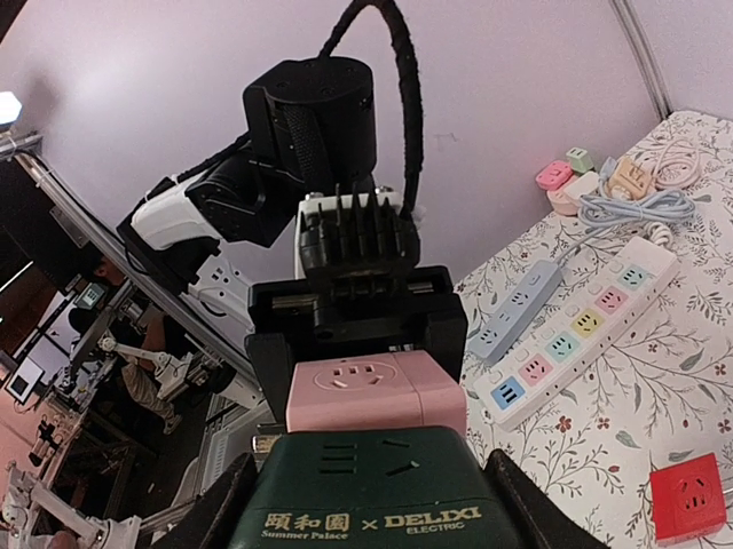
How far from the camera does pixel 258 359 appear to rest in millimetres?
165

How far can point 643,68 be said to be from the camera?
565 millimetres

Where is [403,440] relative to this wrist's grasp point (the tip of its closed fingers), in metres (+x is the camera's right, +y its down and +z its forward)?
(0.008, -0.009, 0.003)

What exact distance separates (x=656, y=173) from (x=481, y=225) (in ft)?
1.091

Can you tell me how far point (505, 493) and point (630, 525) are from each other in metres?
0.321

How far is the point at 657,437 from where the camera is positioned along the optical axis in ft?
0.932

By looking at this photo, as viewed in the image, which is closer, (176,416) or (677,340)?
(677,340)

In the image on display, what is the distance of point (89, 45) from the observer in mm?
460

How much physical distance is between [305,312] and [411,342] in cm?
5.4

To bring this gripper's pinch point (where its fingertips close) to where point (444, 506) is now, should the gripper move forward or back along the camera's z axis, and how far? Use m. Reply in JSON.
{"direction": "back", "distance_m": 0.030}

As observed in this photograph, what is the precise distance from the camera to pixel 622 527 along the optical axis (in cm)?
24.8

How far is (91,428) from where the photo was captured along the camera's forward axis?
267.3 centimetres

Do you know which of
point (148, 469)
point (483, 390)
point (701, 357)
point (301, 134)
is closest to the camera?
point (301, 134)

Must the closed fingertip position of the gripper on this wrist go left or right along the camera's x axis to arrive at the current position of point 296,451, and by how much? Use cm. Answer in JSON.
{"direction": "left", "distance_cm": 1.9}

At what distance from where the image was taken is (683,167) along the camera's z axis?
0.472 meters

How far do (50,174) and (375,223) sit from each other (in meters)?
0.750

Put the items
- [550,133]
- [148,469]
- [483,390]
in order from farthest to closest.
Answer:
[148,469] > [550,133] > [483,390]

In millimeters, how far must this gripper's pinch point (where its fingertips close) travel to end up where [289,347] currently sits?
85

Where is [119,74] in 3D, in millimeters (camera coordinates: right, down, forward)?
(-407, -325, 496)

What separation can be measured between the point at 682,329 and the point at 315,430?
434 mm

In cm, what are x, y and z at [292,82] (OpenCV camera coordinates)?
(-3.8, -9.7, 18.1)

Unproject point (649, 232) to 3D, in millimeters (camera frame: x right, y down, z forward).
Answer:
(381, -54, 430)

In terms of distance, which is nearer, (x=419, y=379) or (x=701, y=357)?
(x=419, y=379)

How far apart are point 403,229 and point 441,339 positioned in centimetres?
8.0

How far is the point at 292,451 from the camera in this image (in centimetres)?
9.2

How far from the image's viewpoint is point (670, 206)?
40.8 centimetres

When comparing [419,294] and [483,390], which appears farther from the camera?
[483,390]
